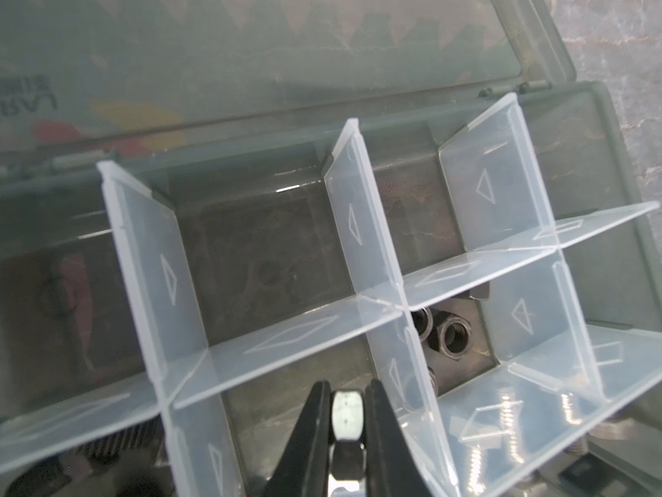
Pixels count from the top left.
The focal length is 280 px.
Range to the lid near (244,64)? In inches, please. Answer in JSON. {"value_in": 5.6}
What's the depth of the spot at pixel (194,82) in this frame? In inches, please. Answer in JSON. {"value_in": 5.4}
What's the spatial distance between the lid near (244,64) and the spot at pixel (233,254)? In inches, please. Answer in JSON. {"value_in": 3.6}
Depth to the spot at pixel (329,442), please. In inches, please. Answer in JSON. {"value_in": 2.9}
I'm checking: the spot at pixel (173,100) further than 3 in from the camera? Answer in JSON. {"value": true}
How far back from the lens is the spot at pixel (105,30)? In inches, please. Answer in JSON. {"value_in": 5.1}
